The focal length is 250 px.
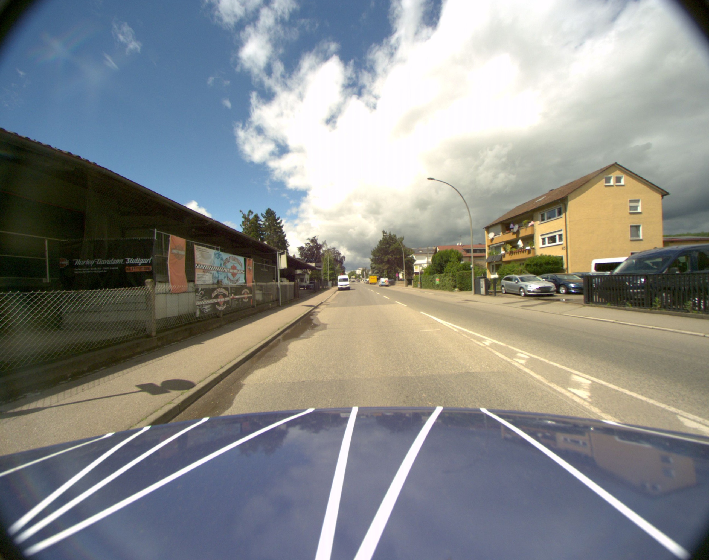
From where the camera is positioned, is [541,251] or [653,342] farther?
[541,251]

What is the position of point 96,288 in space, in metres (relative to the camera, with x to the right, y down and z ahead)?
(-7.06, 0.16, 6.77)

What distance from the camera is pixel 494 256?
37.5 m

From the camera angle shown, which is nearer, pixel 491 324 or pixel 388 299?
pixel 491 324

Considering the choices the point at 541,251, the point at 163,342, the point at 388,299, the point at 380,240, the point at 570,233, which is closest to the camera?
the point at 163,342

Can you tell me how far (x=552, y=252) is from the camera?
27414 mm

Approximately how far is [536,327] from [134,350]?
10.6 metres

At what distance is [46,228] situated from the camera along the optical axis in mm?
8161

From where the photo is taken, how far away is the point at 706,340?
234 inches

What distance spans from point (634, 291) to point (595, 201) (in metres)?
22.4

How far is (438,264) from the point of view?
94.3 feet

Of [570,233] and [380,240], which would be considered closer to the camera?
[570,233]

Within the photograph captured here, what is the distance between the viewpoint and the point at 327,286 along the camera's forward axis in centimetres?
4700

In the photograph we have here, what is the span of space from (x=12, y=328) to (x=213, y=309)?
5.34 m

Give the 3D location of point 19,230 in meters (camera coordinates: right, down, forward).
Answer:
(-10.18, -1.59, 7.54)

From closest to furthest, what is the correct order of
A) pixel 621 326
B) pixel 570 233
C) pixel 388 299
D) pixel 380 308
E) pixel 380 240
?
pixel 621 326, pixel 380 308, pixel 388 299, pixel 570 233, pixel 380 240

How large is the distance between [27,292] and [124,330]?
220cm

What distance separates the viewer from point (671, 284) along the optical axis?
8.20 meters

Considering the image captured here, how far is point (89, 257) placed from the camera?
645 centimetres

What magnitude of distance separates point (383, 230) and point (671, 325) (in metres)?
52.3

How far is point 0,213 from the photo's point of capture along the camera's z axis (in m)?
7.12

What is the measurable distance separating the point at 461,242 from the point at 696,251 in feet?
201

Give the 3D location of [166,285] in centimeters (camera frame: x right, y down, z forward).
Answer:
(-568, 9, 748)
